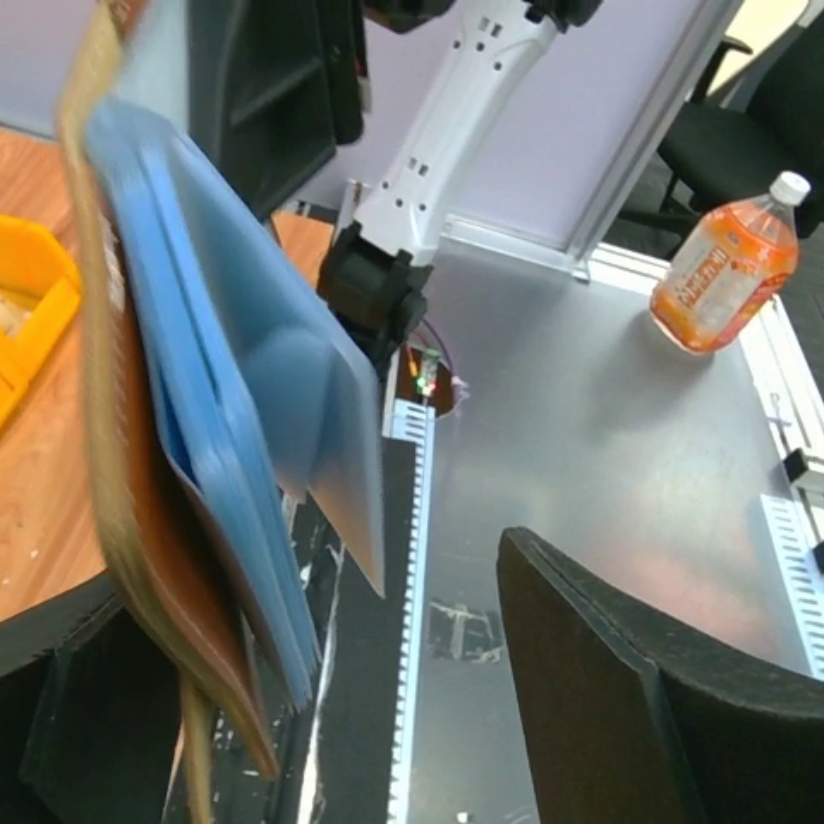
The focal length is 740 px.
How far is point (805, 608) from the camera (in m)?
0.648
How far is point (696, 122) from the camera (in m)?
2.215
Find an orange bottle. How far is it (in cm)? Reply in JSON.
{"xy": [735, 261], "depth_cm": 76.1}
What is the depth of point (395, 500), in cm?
61.2
